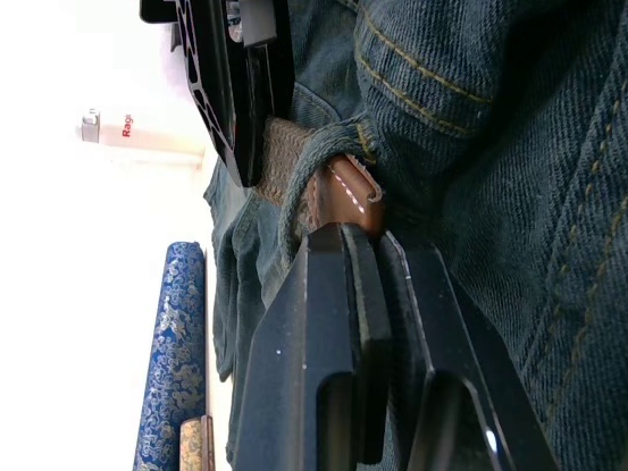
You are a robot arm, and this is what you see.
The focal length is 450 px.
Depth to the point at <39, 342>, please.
Roughly 63.8 cm
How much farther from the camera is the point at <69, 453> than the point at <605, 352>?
Roughly 50.6 cm
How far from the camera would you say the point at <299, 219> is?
Roughly 12.3 cm
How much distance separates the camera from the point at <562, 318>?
Roughly 8.1 cm
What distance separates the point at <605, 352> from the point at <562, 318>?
Roughly 1.0 cm
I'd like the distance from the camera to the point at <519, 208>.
Roughly 9.1 cm
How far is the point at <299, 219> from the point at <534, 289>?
Roughly 6.2 cm
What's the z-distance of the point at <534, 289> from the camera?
Roughly 8.8 cm
